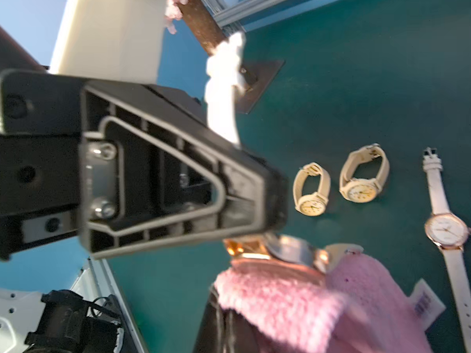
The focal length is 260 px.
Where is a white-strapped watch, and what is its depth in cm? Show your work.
Pixel: (358, 190)
Edge pixels: (352, 201), (376, 144)
Size in the image = √((376 - 352)² + (201 - 144)²) = 62 px
Real size ≈ 7.6 cm
Depth = focal length × real size / size in the image = 260 × 7.6 / 62 = 31.9 cm
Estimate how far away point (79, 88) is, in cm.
10.9
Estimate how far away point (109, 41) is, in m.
0.114
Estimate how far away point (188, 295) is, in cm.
40.9
